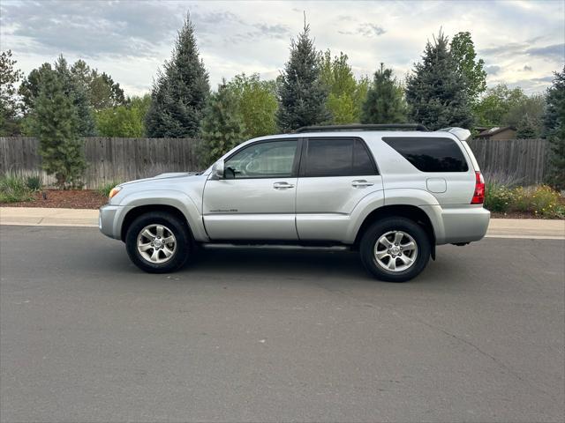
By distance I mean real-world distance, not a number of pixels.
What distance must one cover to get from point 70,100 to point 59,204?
457 cm

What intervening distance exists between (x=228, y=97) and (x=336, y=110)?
14.2 m

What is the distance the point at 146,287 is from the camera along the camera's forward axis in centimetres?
565

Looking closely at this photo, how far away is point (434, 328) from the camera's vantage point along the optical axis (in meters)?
4.39

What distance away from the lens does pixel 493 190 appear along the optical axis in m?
11.6

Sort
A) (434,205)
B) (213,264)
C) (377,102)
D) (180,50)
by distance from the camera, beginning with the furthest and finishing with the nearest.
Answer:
(180,50) → (377,102) → (213,264) → (434,205)

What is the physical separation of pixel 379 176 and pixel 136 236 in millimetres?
3342

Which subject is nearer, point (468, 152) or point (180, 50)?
point (468, 152)

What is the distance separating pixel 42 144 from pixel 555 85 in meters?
22.3

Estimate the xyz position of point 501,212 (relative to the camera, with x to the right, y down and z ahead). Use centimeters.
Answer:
(551, 3, 1137)

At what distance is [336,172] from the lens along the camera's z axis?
19.4ft

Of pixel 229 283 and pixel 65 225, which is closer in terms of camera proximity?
pixel 229 283

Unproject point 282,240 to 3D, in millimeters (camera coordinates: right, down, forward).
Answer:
(-6, 381, 6000)

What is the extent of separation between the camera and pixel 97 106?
62.5m

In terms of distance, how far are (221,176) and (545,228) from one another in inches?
286

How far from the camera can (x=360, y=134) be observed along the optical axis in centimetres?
603

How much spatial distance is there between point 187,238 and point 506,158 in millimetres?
13691

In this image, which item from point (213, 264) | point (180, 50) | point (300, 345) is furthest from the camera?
point (180, 50)

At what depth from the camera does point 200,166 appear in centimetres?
1636

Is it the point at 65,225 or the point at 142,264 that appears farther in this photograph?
the point at 65,225

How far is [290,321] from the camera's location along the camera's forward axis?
15.0 ft

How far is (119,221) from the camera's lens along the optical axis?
6152 mm

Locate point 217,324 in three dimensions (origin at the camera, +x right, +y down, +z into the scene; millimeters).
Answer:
(-642, 1123, 4477)
